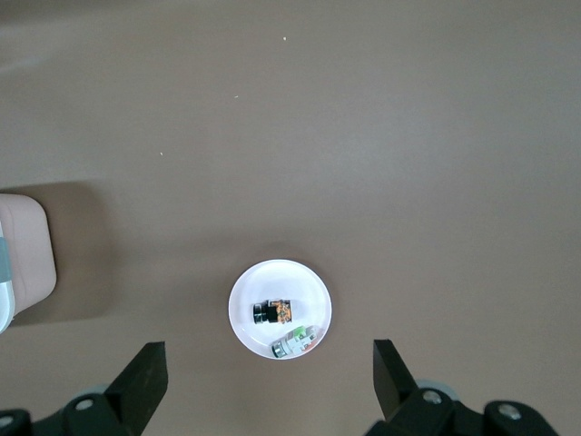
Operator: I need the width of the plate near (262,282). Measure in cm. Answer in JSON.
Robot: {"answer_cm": 18.6}
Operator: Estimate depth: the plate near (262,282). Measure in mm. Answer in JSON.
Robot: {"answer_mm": 637}
